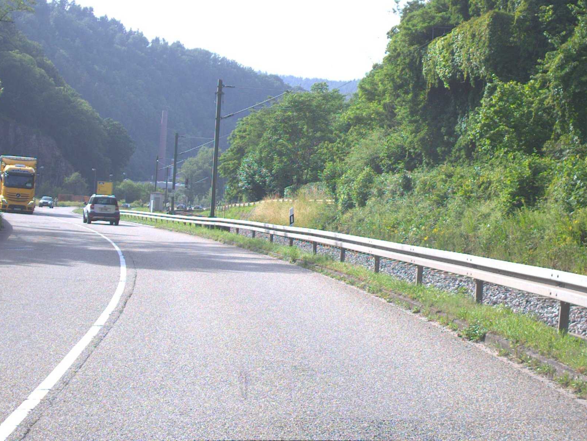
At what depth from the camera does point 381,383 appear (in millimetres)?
10658

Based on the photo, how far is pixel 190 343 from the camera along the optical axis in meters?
13.4

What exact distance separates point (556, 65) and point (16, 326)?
2960 cm

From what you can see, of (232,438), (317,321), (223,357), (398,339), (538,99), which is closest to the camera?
(232,438)

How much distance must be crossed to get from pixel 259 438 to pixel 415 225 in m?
40.4

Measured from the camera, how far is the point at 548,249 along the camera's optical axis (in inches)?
1282

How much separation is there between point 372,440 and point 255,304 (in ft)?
34.7

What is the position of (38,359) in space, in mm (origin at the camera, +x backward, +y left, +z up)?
(-11818, 2397, -1302)

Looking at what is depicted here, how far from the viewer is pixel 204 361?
466 inches

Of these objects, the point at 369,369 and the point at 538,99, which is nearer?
the point at 369,369

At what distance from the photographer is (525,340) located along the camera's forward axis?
12.8 metres

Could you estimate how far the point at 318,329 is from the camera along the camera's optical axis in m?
15.1

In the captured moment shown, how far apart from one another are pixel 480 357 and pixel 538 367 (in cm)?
96

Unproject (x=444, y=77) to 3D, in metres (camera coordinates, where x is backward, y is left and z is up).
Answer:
(-58.84, -7.08, 6.63)

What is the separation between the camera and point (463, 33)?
5557 cm

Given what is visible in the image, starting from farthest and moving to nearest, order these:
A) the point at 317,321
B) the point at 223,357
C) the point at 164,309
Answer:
the point at 164,309 > the point at 317,321 > the point at 223,357

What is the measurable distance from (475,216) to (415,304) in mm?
21226

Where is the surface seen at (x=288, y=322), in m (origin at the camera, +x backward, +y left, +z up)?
(-15.80, 0.07, -1.28)

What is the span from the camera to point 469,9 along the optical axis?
58614 millimetres

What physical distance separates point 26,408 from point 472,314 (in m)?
7.53

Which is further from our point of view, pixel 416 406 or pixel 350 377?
pixel 350 377

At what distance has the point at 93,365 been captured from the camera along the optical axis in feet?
37.4

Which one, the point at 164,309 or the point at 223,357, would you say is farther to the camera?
the point at 164,309
